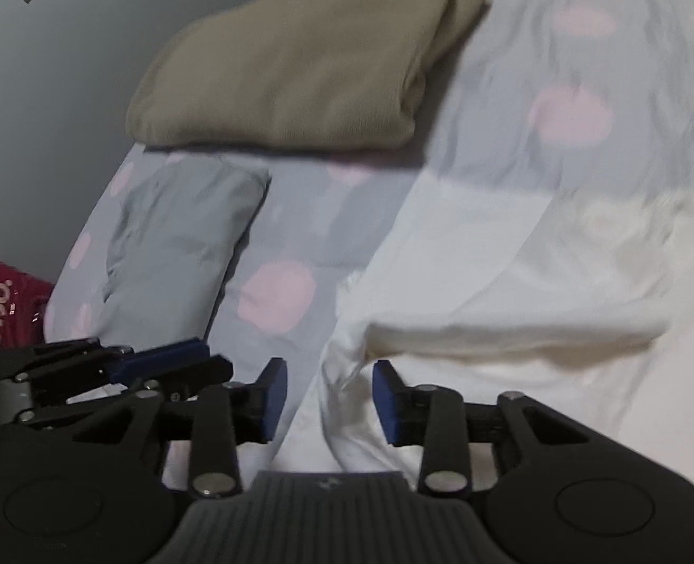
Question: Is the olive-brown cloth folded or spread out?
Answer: Folded up

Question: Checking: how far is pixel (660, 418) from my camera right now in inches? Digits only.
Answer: 6

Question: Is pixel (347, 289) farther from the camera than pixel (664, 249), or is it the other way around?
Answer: pixel (347, 289)

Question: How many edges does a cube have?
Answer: A cube has twelve edges.

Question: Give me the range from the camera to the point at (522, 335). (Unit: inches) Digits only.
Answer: 7

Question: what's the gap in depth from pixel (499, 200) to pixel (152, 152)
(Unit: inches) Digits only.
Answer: 12

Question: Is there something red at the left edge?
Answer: Yes, partly in view

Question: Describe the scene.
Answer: A gripper with dark jaws and blue tips is over a surface covered in grey fabric with pink spots. A rumpled white cloth lies near the jaws, with a folded olive-brown cloth and a grey cloth further back. Part of something red shows at the left edge.

